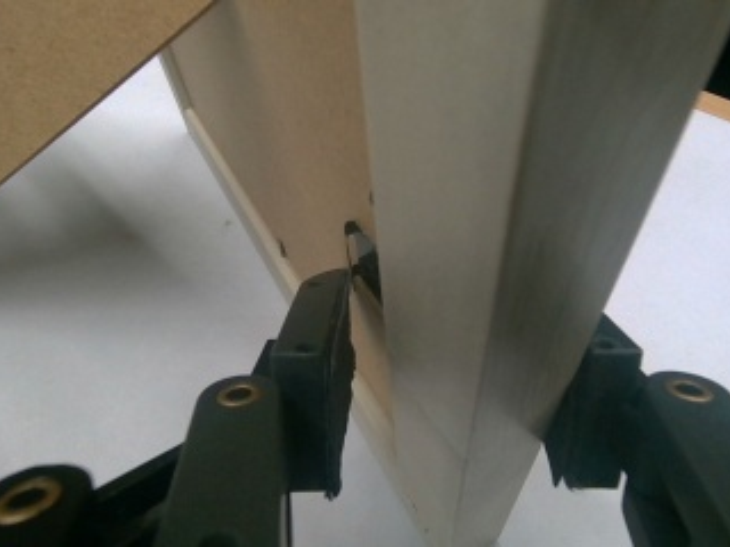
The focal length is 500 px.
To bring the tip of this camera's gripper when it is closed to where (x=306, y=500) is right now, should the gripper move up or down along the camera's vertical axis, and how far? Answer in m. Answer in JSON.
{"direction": "down", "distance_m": 0.058}

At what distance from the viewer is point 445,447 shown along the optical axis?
71mm

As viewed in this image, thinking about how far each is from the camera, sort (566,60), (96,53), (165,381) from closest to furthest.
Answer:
(566,60), (96,53), (165,381)

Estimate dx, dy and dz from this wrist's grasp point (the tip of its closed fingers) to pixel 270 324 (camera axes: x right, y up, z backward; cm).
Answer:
(-4.9, -1.2, -7.3)

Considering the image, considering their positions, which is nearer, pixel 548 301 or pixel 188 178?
pixel 548 301

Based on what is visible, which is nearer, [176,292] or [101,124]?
[176,292]

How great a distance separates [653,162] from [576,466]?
0.051 metres

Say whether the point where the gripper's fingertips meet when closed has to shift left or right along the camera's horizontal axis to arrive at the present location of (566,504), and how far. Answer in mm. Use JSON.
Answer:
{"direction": "right", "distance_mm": 45}

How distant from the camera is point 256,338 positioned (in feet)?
0.590

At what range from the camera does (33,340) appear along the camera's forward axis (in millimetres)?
175

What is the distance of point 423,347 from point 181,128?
0.844 feet

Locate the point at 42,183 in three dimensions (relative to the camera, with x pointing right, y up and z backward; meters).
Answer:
(-0.151, 0.042, -0.239)

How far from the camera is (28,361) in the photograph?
0.169 m

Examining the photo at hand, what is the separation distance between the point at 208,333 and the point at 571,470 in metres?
0.136

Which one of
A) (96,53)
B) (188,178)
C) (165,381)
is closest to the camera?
(96,53)

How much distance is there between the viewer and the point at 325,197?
0.131m

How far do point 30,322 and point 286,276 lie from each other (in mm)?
91

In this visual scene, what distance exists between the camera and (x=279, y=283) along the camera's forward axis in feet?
0.641

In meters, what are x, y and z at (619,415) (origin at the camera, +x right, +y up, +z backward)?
(0.038, -0.022, -0.073)

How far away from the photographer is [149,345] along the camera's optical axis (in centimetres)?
17.6

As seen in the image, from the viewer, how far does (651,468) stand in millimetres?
64

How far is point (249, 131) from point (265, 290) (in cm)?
6.0

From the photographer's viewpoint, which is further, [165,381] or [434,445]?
[165,381]

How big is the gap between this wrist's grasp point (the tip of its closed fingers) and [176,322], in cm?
11.0

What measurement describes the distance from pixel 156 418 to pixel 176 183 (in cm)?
12.6

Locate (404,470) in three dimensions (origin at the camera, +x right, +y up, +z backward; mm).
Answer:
(8, -38, -96)

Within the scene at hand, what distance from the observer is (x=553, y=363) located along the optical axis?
6.4cm
